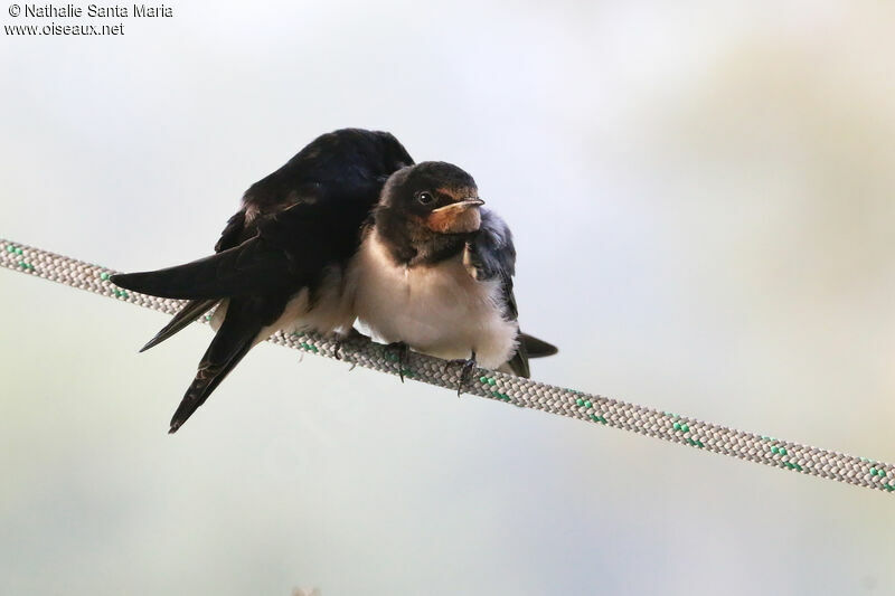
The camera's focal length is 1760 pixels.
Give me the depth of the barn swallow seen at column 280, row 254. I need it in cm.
Looks like 63.3 cm.
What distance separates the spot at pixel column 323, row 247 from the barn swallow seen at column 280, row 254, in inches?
1.1 in
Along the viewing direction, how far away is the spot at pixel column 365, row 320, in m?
It's about 0.684 m away.
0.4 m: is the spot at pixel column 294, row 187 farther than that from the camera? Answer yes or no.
Yes.
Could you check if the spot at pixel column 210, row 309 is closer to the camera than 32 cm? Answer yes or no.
No.
